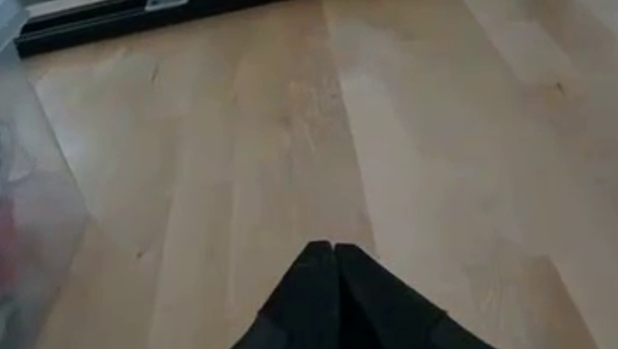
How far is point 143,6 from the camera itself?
65.1 cm

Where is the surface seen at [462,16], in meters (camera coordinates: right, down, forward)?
(0.138, -0.142, 0.512)

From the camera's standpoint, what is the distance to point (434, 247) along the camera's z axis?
31.4cm

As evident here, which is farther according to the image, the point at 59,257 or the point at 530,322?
the point at 59,257

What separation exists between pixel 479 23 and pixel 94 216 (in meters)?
0.358

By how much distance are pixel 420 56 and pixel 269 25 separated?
17.8cm

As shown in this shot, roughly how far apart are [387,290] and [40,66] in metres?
0.624

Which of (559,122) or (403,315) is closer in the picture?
(403,315)

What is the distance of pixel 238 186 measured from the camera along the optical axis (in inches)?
15.15

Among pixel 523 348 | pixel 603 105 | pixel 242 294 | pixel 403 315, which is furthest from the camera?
pixel 603 105

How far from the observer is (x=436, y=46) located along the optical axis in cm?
48.2

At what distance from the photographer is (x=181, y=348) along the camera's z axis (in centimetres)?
29.2

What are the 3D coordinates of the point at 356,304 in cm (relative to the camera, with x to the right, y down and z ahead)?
(0.7, 1.9, 8.2)

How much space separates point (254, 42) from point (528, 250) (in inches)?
13.63

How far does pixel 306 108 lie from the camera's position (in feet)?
1.461

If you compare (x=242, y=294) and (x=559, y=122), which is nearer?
(x=242, y=294)

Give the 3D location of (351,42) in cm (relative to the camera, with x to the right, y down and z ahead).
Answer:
(3.8, -12.0, 51.3)

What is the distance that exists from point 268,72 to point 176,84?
8.8cm

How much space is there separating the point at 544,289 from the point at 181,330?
7.40 inches

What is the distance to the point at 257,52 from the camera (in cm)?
53.3

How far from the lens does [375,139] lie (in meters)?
0.397

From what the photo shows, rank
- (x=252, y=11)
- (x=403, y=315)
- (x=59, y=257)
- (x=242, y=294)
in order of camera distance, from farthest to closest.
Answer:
(x=252, y=11), (x=59, y=257), (x=242, y=294), (x=403, y=315)

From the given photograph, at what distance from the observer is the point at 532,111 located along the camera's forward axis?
1.277 ft
